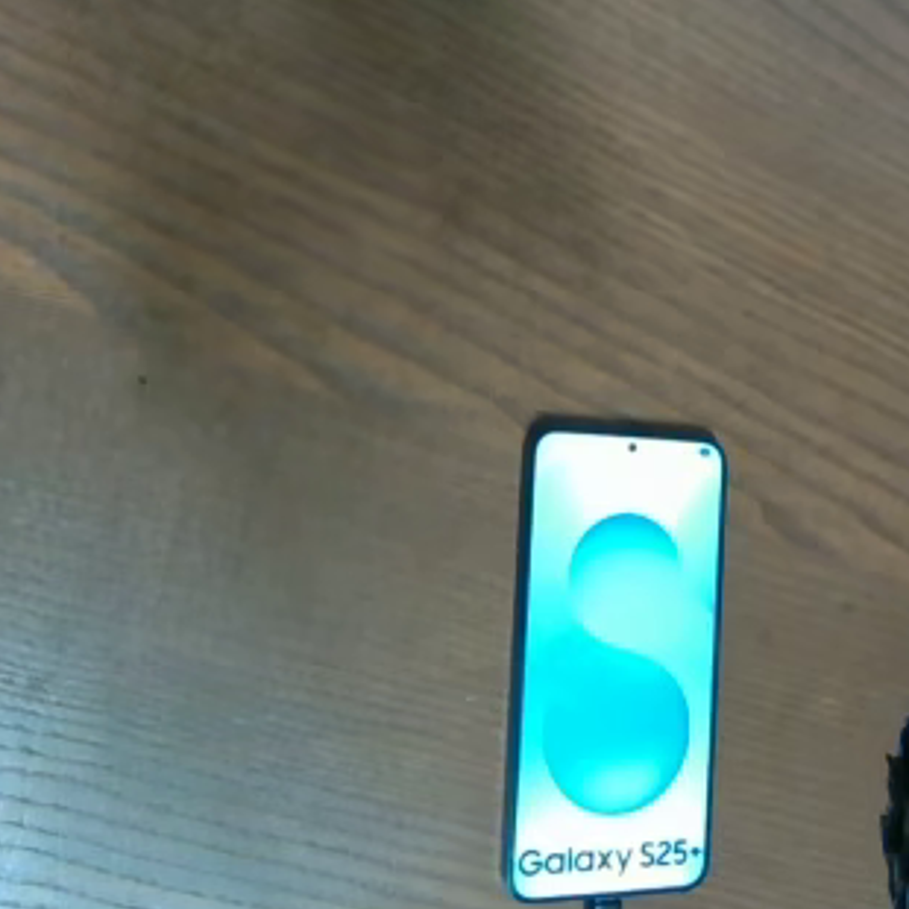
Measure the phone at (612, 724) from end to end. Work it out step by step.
Physical span ≈ 15.9 cm
Endpoints: (604, 896), (627, 422)
Apparent span = √((627 - 604)² + (896 - 422)²) = 475 px
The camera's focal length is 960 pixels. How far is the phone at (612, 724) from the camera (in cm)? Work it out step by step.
Depth = focal length × physical span / apparent span = 960 × 15.9 / 475 = 32.1 cm
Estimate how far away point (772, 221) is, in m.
0.358
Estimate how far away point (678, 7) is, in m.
0.348
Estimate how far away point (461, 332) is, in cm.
31.8
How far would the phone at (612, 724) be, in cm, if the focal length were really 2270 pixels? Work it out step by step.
Depth = focal length × physical span / apparent span = 2270 × 15.9 / 475 = 76.0 cm
